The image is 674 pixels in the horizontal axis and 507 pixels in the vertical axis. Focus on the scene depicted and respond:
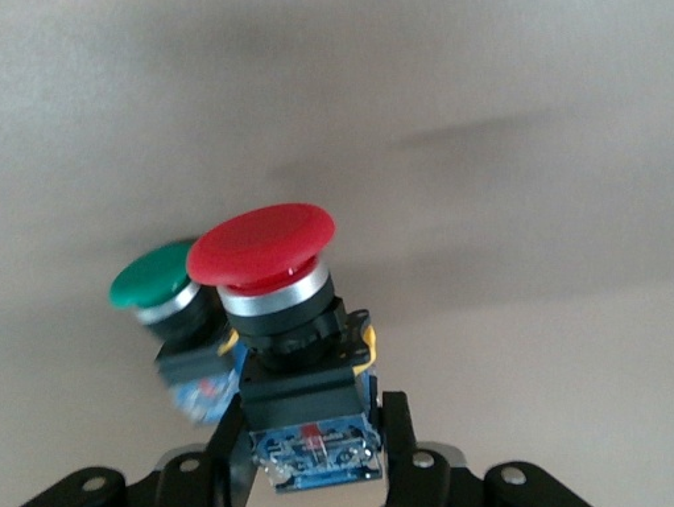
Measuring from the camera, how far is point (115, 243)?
0.234 m

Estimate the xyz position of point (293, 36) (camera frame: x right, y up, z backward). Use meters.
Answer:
(-0.016, 0.078, -0.180)

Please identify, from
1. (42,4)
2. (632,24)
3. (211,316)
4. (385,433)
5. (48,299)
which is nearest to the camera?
(385,433)

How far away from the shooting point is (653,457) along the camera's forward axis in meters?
0.250

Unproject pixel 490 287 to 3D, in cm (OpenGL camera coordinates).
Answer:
(6.6, -1.4, -21.8)

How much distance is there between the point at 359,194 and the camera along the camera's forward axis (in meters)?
0.205

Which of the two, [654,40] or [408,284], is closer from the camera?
[654,40]

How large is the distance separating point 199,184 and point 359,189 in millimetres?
67

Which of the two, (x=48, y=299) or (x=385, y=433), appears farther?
(x=48, y=299)

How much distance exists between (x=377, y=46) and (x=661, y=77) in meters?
0.099

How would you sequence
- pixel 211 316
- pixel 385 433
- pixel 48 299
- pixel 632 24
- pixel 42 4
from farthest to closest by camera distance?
1. pixel 48 299
2. pixel 211 316
3. pixel 42 4
4. pixel 632 24
5. pixel 385 433

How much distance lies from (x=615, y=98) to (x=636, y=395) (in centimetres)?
14.1

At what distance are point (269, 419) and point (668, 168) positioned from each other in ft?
0.544

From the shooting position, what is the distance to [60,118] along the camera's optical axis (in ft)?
0.682

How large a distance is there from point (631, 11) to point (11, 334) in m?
0.313

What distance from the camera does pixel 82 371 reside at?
276 millimetres

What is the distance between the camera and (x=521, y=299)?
0.716ft

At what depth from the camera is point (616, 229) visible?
0.647 ft

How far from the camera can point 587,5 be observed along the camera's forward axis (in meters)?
0.161

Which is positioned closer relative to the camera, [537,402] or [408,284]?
[408,284]

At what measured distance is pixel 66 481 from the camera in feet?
0.372

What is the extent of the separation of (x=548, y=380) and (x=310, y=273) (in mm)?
156

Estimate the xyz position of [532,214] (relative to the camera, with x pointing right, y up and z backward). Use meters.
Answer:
(0.077, 0.015, -0.199)
